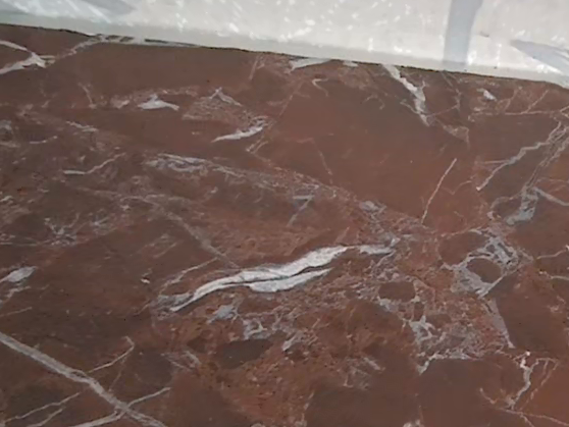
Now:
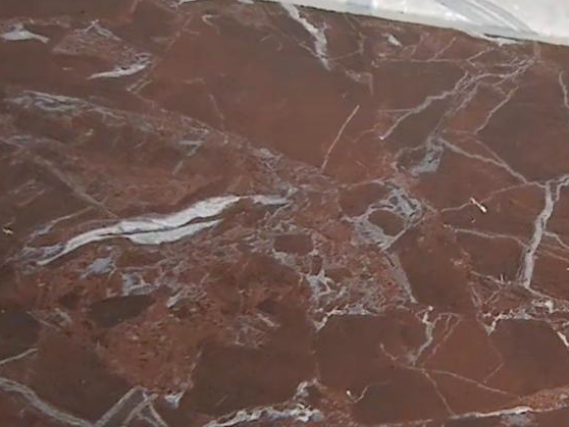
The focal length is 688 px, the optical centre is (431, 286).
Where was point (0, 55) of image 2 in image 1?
[138, 123]
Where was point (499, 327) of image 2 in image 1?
out of view
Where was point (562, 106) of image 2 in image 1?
out of view
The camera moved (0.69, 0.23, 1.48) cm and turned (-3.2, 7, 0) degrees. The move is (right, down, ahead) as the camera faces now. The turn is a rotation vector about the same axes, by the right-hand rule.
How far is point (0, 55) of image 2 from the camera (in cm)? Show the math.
Same point in image 1: (138, 123)
Lens distortion: small, but non-square pixels can throw off triangulation
Estimated depth ≈ 38.7 cm
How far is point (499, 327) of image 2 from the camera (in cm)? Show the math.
Same point in image 1: out of view, so can't triangulate
Estimated depth ≈ 36.6 cm
